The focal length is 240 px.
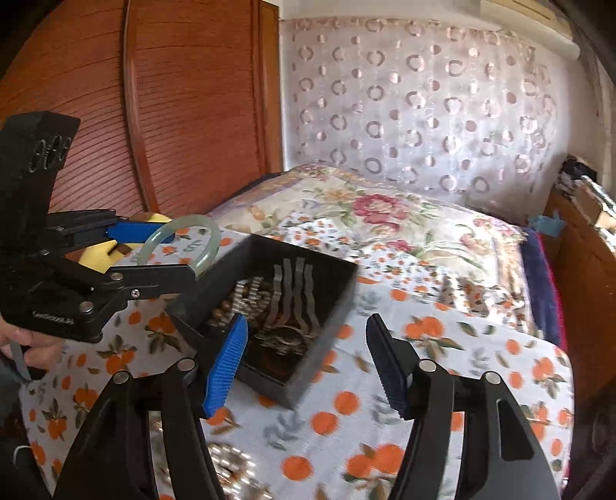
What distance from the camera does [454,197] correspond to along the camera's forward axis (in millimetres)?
1644

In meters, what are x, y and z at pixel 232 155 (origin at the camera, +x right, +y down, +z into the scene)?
(-0.372, -0.521, 1.071)

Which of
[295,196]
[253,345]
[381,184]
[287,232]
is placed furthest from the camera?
[381,184]

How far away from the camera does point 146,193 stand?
2.394ft

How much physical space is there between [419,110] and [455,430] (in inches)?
77.30

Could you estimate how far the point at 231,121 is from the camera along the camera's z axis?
0.97m

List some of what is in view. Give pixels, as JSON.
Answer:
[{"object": "box wall", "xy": [327, 308]}]

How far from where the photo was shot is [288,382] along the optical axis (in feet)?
0.41

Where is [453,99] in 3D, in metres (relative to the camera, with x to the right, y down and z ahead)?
(1.094, -1.194, 1.206)

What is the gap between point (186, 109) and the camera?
2.427 feet

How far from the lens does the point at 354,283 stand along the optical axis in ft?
0.64

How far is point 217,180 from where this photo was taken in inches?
41.13

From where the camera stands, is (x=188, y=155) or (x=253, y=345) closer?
(x=253, y=345)

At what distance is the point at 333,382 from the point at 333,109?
211.6 cm

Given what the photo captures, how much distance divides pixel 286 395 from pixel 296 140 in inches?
91.50

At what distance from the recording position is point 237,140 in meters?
1.06

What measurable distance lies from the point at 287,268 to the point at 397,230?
0.75 m

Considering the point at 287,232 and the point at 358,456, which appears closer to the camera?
the point at 358,456
